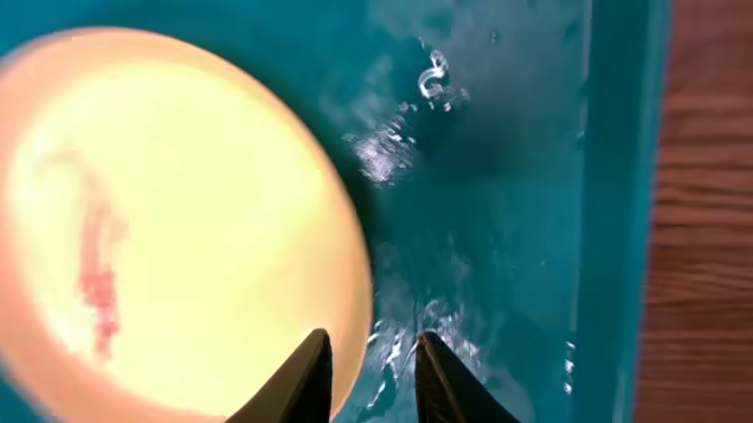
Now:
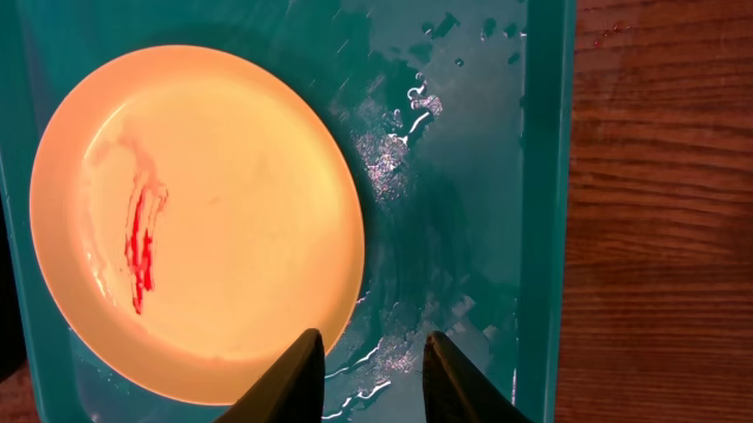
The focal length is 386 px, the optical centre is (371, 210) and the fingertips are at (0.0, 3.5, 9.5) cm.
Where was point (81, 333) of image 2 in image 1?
[37, 387]
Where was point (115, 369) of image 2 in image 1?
out of view
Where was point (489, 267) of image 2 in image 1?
[534, 306]
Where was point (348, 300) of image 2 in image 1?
[357, 341]
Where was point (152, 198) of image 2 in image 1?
[106, 225]
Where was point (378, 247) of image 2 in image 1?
[388, 283]
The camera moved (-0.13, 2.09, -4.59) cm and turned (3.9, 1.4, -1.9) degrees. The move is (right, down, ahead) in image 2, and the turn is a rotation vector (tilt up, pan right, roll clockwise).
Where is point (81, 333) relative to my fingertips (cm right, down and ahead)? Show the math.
In image 1: (37, 387)
Lens distortion: small
With the camera's turn undone = (37, 387) rotated by (-3.9, -1.4, 1.9) degrees = (2, 412)
Parallax in x = 2 - 81 = -79 px
Pixels from centre = 2 - 371 = -369 px
Depth = (focal length * move right - pixels from centre * move ahead) / parallax = (386 * (-0.13) - (-369) * (-4.59)) / (-79) = (-50.18 - 1693.71) / (-79) = -1743.89 / (-79) = 22.1 cm
Right of the camera ≈ -16.9 cm
Down from the camera ≈ 7.1 cm
Offset = (right, down, depth) - fingertips = (-16.9, 7.1, 22.1) - (0.0, 3.5, 9.5) = (-16.9, 3.6, 12.6) cm
Would the fingertips close on that exact spot? no
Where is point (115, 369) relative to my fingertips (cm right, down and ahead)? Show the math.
In image 1: out of view, so can't triangulate
Estimated depth ≈ 21.7 cm
Right of the camera ≈ -14.6 cm
Down from the camera ≈ 9.0 cm
Offset = (right, down, depth) - fingertips = (-14.6, 9.0, 21.7) - (0.0, 3.5, 9.5) = (-14.6, 5.5, 12.2) cm
Would the fingertips close on that exact spot? no
